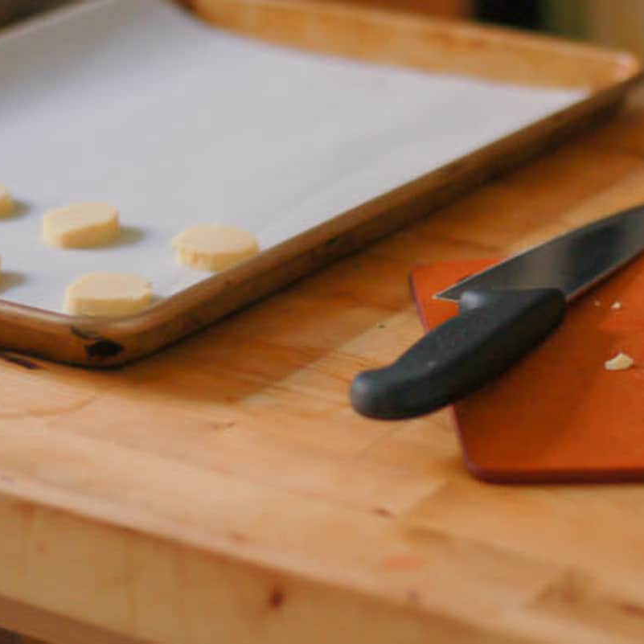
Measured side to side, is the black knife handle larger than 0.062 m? No
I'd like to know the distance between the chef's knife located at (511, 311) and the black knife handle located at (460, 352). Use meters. 0.055 m
